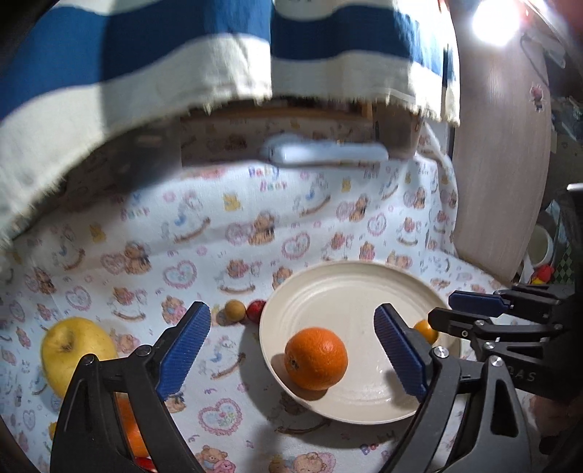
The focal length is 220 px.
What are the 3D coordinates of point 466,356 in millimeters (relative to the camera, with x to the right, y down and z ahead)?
(184, 118, 156)

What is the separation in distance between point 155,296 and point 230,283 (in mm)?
86

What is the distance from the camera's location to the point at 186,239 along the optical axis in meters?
0.192

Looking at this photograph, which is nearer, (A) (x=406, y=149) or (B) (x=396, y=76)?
(B) (x=396, y=76)

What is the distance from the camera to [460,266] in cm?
32.3

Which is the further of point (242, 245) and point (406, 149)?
point (406, 149)

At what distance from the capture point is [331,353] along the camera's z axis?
14.0cm

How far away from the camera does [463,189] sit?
31.5 centimetres

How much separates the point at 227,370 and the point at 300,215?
0.564ft

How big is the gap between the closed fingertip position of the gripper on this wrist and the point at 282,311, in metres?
0.090

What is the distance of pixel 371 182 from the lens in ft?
0.870

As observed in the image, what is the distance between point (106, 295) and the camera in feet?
0.561

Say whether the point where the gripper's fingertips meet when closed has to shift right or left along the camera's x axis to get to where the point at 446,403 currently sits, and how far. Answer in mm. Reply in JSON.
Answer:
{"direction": "right", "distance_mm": 45}

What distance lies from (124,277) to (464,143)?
21.20 inches

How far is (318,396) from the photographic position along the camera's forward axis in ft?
0.464

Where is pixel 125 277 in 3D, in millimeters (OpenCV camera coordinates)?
(-163, 34, 176)

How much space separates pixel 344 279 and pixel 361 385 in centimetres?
13.1

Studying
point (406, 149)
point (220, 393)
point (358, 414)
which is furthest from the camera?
point (406, 149)

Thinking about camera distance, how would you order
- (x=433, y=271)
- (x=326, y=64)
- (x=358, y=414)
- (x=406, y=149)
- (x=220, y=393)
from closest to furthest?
(x=358, y=414), (x=220, y=393), (x=326, y=64), (x=406, y=149), (x=433, y=271)

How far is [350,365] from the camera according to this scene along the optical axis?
6.75 inches

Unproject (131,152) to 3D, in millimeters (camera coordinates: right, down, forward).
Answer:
(-140, -80, 149)

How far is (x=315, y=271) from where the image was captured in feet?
0.844

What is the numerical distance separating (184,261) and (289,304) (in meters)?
0.115

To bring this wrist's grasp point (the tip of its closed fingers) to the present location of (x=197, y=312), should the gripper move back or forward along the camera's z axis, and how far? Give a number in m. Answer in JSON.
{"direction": "back", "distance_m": 0.034}

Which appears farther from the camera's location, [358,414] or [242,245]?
[242,245]

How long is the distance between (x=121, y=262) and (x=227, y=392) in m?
0.152

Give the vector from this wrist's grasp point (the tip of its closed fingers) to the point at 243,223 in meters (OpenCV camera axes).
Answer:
(-0.045, -0.054, 0.082)
